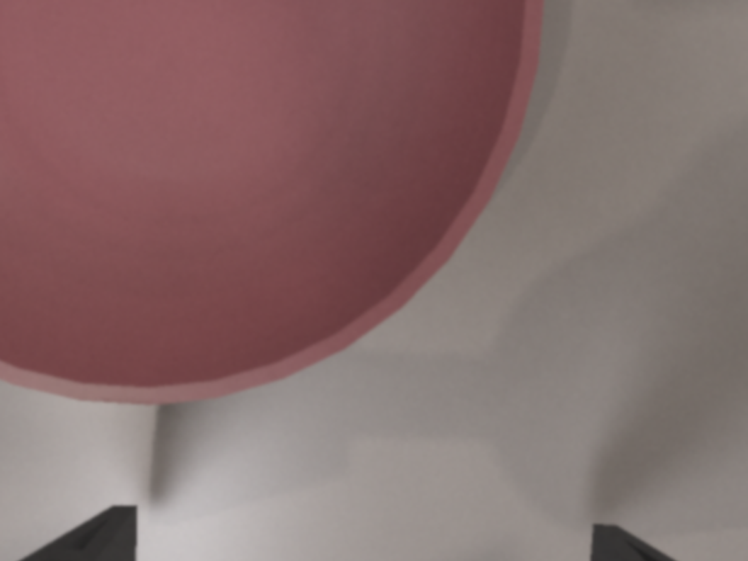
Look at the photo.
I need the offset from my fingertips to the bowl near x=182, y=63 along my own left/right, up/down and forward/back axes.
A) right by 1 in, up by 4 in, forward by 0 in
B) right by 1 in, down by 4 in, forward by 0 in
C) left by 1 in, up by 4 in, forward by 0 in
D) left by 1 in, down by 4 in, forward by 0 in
C) left by 1 in, up by 4 in, forward by 0 in
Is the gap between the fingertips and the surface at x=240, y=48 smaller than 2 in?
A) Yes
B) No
B) No
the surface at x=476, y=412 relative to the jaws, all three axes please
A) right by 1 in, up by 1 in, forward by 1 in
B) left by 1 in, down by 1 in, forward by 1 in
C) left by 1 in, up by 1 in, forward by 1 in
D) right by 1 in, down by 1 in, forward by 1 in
A) right by 1 in, up by 1 in, forward by 1 in
